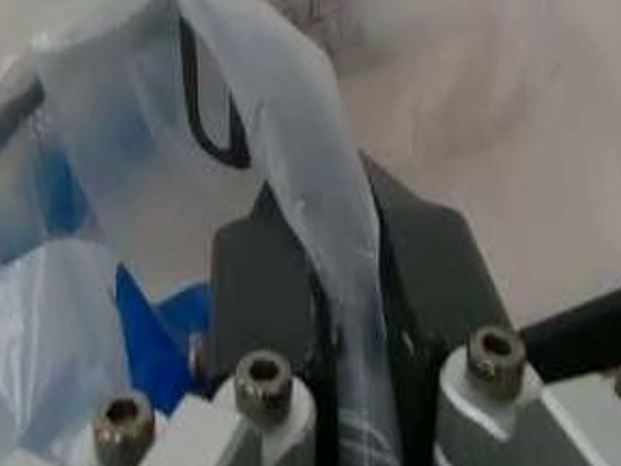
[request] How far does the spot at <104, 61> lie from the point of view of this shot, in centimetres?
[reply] I'd estimate 15.9cm.
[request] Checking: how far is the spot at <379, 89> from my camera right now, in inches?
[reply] 14.3in, roughly.
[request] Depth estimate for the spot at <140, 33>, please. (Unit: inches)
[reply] I'd estimate 6.0in.
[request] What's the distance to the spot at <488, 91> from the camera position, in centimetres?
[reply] I'd estimate 34.0cm.
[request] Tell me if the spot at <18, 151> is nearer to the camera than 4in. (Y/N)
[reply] N.
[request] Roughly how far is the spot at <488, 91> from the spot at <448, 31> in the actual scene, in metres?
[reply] It's about 0.030m.
